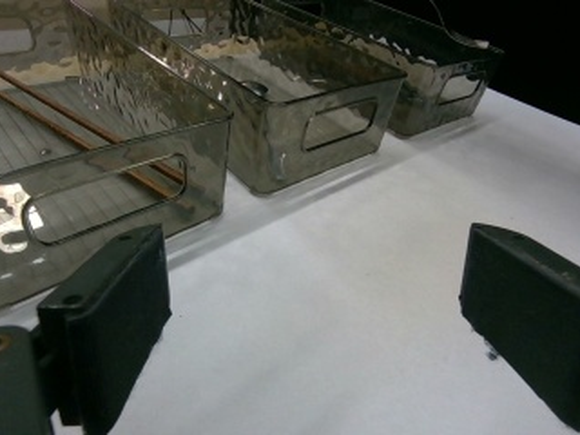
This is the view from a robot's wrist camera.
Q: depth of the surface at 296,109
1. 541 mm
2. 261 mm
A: 2
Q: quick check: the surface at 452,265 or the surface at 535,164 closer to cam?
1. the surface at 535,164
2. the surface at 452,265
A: 2
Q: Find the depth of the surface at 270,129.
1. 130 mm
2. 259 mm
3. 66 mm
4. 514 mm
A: 2
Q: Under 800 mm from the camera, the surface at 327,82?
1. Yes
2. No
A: 1
